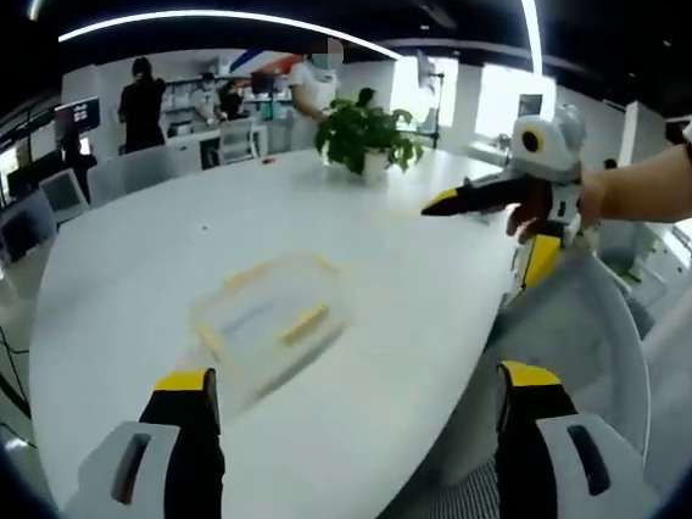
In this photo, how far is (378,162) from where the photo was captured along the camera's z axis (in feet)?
2.61

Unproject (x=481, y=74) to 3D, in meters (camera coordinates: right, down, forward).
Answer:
(2.679, -3.674, 3.650)

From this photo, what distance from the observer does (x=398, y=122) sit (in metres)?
0.85

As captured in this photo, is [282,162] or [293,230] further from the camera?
[282,162]

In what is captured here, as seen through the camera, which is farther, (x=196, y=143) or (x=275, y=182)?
(x=196, y=143)

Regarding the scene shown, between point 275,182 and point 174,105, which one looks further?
point 174,105

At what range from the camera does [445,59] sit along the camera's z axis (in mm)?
3932

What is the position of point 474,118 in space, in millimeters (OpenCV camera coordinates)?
(2560, -2813, 4166)

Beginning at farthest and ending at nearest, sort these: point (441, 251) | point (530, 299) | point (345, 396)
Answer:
point (441, 251) → point (530, 299) → point (345, 396)

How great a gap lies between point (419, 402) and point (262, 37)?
5.64 m

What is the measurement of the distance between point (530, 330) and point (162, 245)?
0.69 meters

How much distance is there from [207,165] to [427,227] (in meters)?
2.79

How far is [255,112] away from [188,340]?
4954mm

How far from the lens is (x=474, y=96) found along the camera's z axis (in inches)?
156.74

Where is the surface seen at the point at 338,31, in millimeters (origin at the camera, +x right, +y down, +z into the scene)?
(-224, -4428, 3572)

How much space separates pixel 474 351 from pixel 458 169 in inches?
48.47

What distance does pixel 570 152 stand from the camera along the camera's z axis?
6.46 inches

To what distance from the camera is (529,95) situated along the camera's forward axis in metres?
1.95

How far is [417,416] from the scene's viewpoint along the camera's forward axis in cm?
22.9

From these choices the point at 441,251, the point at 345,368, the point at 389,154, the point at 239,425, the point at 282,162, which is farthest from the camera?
the point at 282,162

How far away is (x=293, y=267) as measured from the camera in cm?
42.8

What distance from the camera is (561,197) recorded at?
0.584 feet

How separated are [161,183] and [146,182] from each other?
143 millimetres
